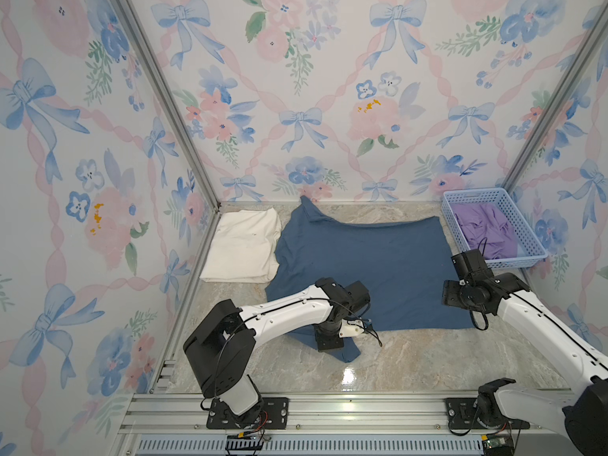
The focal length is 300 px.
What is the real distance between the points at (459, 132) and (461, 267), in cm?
56.8
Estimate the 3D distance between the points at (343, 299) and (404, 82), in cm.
69.3
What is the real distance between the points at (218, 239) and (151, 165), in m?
0.325
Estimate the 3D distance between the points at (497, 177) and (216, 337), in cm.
114.8
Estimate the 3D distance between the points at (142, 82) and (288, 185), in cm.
56.0
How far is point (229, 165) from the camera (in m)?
1.126
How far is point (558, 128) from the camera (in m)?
0.935
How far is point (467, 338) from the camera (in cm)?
88.5
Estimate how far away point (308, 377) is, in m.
0.813
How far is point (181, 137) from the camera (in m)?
0.990
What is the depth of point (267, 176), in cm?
115.6
